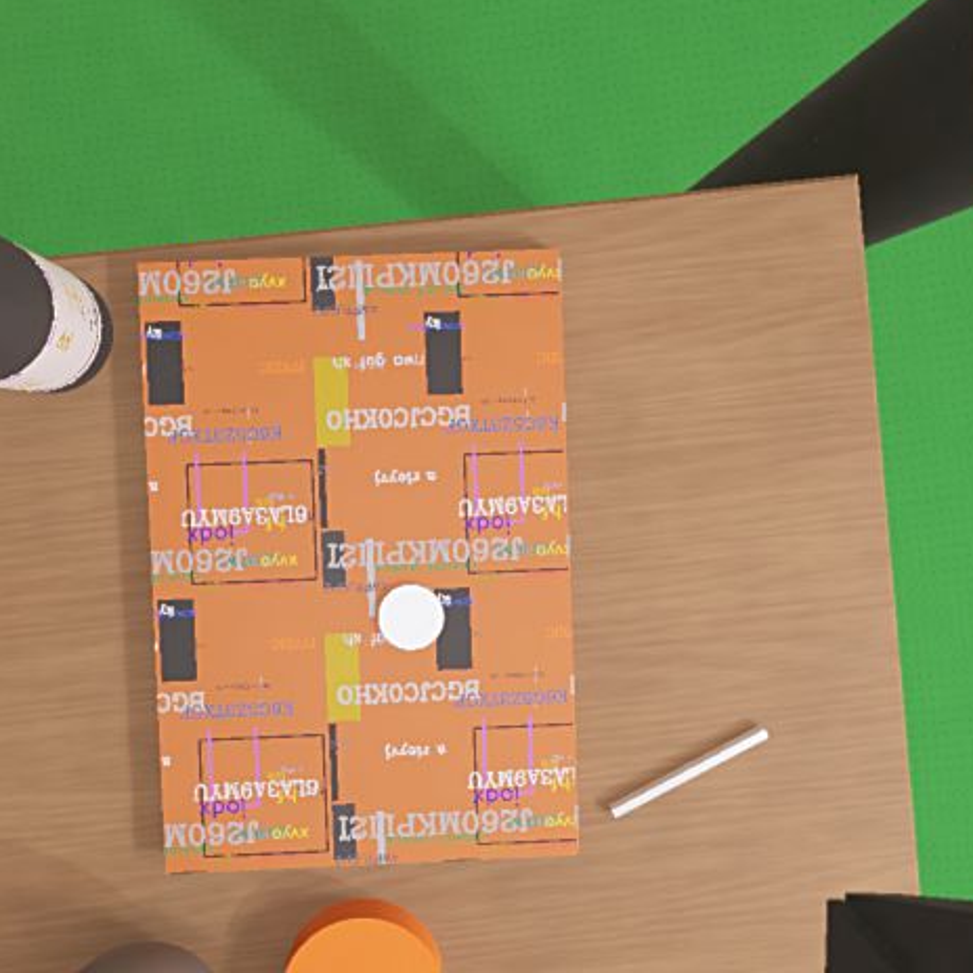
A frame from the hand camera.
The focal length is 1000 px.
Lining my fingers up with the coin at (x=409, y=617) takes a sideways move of 1.5 centimeters to the right.
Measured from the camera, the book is 36.4 centimeters away.
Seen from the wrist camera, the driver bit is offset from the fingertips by 12.0 centimeters to the right.
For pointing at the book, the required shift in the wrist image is up.
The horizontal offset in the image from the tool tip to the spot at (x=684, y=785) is 12.0 centimeters to the right.
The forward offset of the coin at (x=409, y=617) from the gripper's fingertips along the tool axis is 26.7 centimeters.
